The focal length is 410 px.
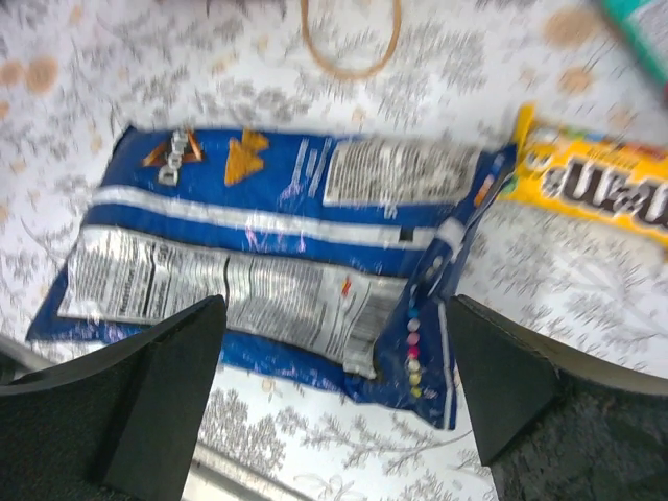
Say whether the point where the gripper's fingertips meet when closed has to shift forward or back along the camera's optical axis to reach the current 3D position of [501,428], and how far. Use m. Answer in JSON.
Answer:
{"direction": "back", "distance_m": 0.047}

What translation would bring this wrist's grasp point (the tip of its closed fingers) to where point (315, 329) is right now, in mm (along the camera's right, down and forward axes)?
(-14, 30, 120)

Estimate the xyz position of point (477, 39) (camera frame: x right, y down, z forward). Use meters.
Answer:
(0.098, -0.152, 0.285)

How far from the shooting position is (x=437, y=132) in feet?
0.927

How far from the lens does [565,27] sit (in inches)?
10.67

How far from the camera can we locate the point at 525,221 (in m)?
0.260

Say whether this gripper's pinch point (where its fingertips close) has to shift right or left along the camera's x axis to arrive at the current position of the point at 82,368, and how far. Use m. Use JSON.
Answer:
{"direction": "left", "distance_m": 0.051}

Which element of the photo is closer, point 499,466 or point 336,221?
point 499,466

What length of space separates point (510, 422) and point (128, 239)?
0.853ft

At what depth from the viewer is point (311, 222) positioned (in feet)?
0.899

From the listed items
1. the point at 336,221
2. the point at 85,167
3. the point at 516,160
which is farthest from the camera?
the point at 85,167

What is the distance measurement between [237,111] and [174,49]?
0.300ft

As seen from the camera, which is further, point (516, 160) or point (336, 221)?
point (336, 221)

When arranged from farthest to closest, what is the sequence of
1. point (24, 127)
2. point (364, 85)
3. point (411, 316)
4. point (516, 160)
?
point (24, 127) > point (364, 85) > point (516, 160) > point (411, 316)

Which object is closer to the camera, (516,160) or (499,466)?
(499,466)

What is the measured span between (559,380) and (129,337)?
0.316 ft

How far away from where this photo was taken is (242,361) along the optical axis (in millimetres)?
256

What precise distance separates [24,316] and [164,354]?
1.118 feet

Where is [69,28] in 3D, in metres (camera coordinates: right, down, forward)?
(-0.257, -0.217, 0.387)

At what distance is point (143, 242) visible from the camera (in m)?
0.276

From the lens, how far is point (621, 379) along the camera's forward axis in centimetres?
7.2

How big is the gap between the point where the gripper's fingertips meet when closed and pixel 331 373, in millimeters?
109

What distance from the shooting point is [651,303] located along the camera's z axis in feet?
0.775

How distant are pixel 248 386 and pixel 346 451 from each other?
8.1 centimetres

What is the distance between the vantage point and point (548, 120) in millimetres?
265

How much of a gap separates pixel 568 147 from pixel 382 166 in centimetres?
10.8

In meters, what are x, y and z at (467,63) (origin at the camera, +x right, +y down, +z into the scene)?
(0.091, -0.135, 0.284)
